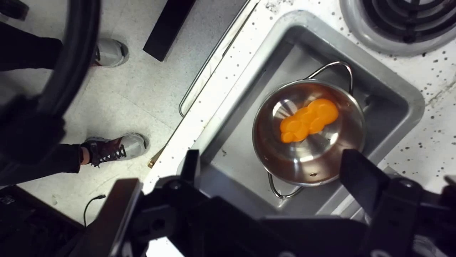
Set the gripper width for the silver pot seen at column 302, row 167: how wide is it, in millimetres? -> 130
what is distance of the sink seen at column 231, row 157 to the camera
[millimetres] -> 392
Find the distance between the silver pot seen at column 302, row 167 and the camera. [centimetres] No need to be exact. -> 34
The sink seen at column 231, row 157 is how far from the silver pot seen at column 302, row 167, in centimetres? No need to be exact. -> 11
